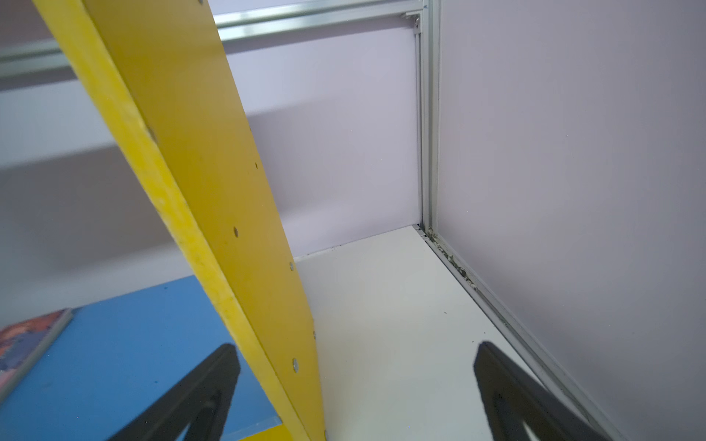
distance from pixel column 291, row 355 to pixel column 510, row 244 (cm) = 36
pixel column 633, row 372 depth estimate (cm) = 25
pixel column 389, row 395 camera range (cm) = 31
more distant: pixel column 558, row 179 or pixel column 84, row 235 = pixel column 84, row 235
